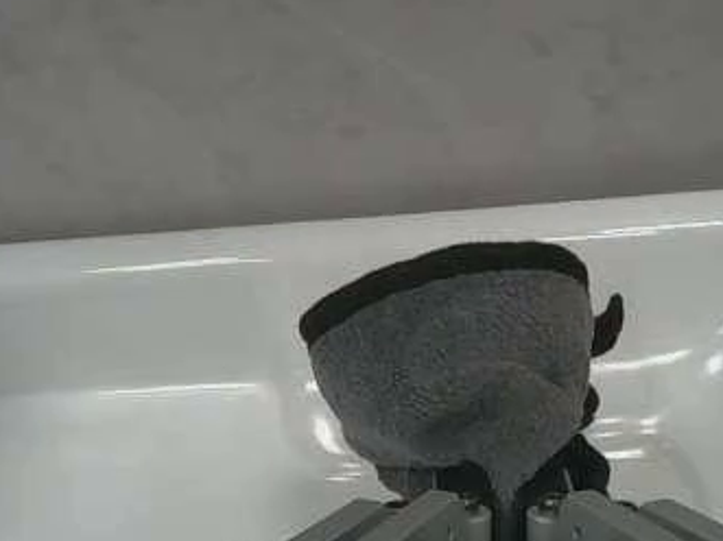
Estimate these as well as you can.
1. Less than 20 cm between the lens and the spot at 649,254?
No
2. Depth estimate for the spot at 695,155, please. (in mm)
About 348 mm.
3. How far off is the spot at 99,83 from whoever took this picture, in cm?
Estimated at 32.6 cm.
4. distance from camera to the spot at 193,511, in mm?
349 mm, roughly.
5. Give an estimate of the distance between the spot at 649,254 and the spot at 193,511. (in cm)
Somewhere around 21.1 cm.
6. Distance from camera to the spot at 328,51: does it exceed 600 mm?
No
